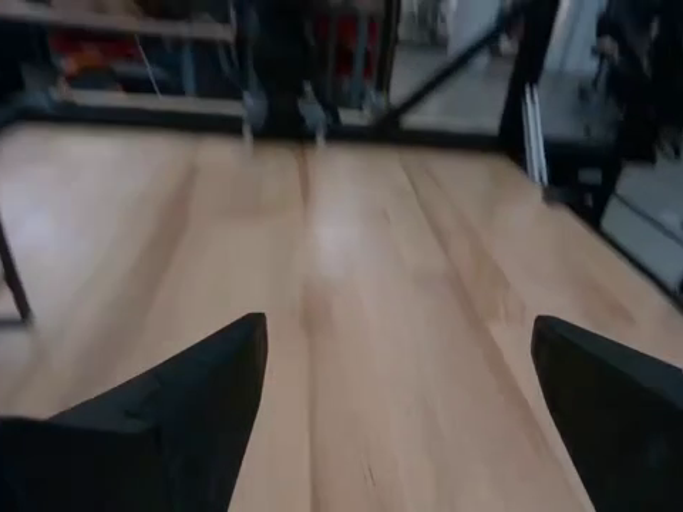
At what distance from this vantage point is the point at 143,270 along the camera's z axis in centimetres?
38.2

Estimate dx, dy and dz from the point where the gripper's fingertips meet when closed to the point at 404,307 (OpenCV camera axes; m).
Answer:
(0.034, 0.021, 0.258)

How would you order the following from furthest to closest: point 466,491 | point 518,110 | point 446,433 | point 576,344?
point 518,110 > point 446,433 > point 466,491 > point 576,344

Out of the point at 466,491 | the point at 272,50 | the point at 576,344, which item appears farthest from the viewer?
the point at 272,50

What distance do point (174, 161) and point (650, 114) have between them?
2.467ft

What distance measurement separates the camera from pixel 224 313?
0.343 m

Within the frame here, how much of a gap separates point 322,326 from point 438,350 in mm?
86

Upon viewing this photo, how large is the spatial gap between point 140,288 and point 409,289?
214mm

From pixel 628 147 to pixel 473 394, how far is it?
0.694 m

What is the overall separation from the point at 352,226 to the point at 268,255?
10.3 cm

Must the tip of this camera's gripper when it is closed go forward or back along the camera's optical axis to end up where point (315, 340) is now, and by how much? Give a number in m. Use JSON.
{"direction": "forward", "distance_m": 0.217}

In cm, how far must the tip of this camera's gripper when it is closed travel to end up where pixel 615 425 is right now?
4.5

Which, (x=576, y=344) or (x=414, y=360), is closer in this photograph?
(x=576, y=344)

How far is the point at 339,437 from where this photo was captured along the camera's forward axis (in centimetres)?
25.7

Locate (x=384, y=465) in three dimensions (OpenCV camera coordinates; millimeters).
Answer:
(23, 112, 244)

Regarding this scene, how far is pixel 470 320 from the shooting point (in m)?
0.359

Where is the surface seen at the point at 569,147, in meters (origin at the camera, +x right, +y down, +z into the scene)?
(0.381, -0.182, 0.744)

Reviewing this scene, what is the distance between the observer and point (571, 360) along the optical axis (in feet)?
0.292

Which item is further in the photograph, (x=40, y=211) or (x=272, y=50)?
(x=272, y=50)

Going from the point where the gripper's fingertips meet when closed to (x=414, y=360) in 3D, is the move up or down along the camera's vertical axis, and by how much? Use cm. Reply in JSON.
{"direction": "down", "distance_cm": 5.2}

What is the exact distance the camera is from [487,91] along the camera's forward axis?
2.319 feet

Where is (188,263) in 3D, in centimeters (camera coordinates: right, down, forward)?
(-12.8, 0.7, 39.5)

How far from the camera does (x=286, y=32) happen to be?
633 millimetres

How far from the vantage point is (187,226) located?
0.452 metres

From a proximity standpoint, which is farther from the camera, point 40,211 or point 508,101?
point 508,101

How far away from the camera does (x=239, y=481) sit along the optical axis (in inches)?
9.10

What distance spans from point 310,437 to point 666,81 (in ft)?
2.576
